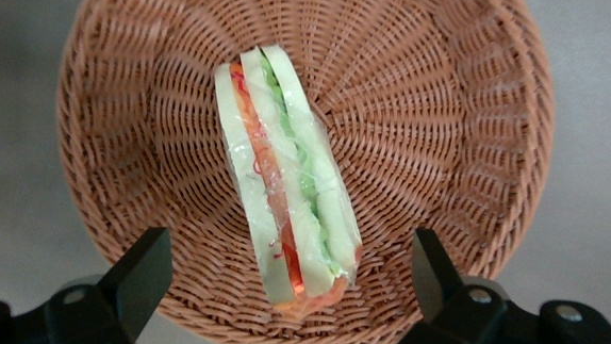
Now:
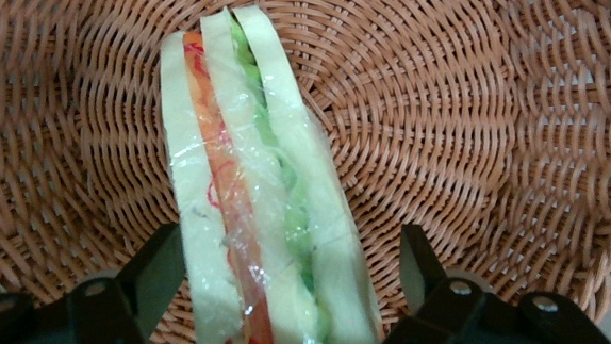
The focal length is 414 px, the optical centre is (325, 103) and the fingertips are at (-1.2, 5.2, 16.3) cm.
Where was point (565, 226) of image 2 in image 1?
[493, 189]
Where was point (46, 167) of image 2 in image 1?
[134, 159]
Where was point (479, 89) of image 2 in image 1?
[434, 97]
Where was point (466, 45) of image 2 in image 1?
[423, 66]
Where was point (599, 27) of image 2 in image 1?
[505, 54]
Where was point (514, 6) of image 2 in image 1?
[456, 38]
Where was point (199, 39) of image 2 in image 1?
[240, 69]
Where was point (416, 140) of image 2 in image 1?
[390, 133]
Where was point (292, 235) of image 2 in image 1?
[304, 186]
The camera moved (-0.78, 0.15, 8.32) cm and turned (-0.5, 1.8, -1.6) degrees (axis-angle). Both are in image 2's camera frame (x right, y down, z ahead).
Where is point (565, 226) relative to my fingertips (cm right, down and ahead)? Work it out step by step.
Match in image 1: (493, 189)
Lens distortion: small
Without the rotation = (493, 189) rotated by (0.5, -1.8, 1.6) degrees = (475, 189)
Parallax in x = 475 - 565 = -90 px
Pixels from centre = 475 - 325 = 150 px
Depth = (focal length * move right - pixels from centre * move ahead) / parallax = (414 * (-0.78) - 150 * 8.32) / (-90) = (-322.92 - 1248) / (-90) = -1570.92 / (-90) = 17.5 cm
Right of the camera = (x - centre x) * depth / focal length = (565 - 325) * 17.5 / 414 = 10.1 cm
Down from the camera = (y - centre y) * depth / focal length = (226 - 103) * 17.5 / 414 = 5.2 cm
Offset = (right, down, depth) - fingertips = (10.1, 5.2, 17.5) - (-1.2, 5.2, 16.3) = (11.3, 0.0, 1.2) cm
Between the fingers? no
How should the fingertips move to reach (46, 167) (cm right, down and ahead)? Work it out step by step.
Match in image 1: (134, 159)
Lens distortion: small
Without the rotation = (134, 159) rotated by (0.5, -1.8, 1.6) degrees = (117, 151)
Parallax in x = 117 - 46 = 71 px
Pixels from centre = 117 - 325 = -208 px
Depth = (focal length * move right - pixels from centre * move ahead) / parallax = (414 * (-0.78) - (-208) * 8.32) / 71 = (-322.92 - (-1730.56)) / 71 = 1407.64 / 71 = 19.8 cm
Right of the camera = (x - centre x) * depth / focal length = (46 - 325) * 19.8 / 414 = -13.3 cm
Down from the camera = (y - centre y) * depth / focal length = (167 - 103) * 19.8 / 414 = 3.1 cm
Offset = (right, down, depth) - fingertips = (-13.3, 3.1, 19.8) - (-1.2, 5.2, 16.3) = (-12.1, -2.1, 3.5) cm
Between the fingers? no
